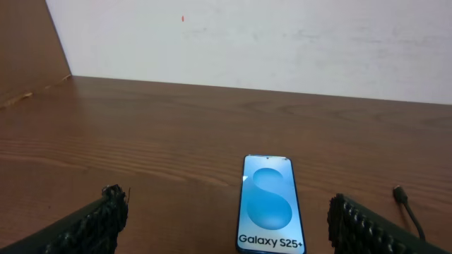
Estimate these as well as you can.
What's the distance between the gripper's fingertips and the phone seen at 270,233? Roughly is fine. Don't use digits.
nineteen centimetres
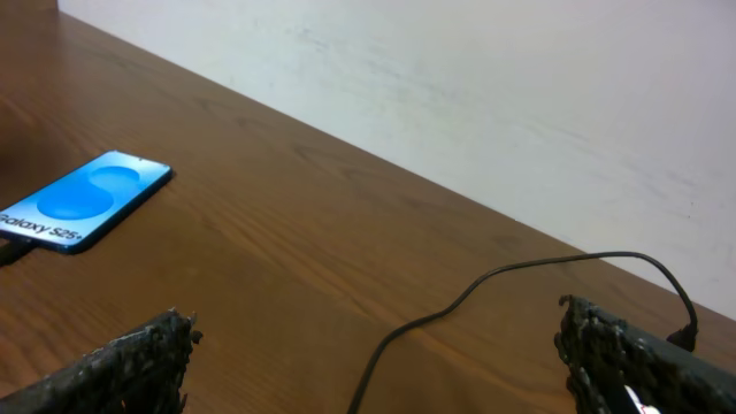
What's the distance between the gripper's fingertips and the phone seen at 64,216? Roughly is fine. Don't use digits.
thirty-four centimetres
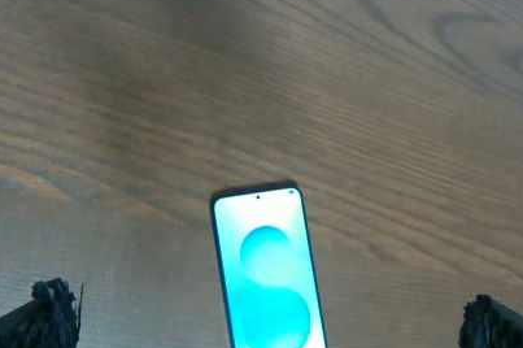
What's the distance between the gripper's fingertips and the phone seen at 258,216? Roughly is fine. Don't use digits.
twenty-three centimetres
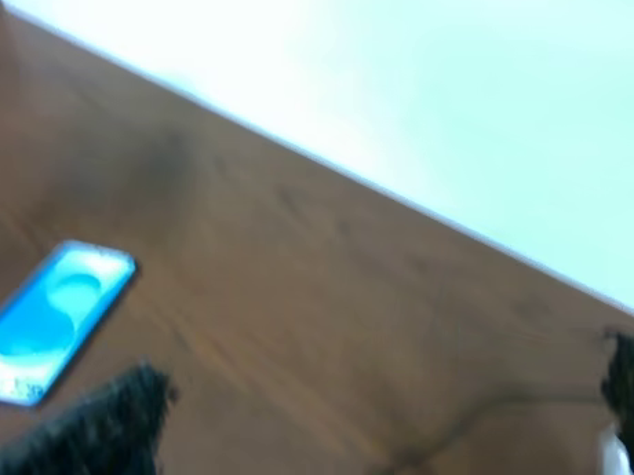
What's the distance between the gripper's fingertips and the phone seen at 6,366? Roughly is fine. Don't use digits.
thirty-nine centimetres
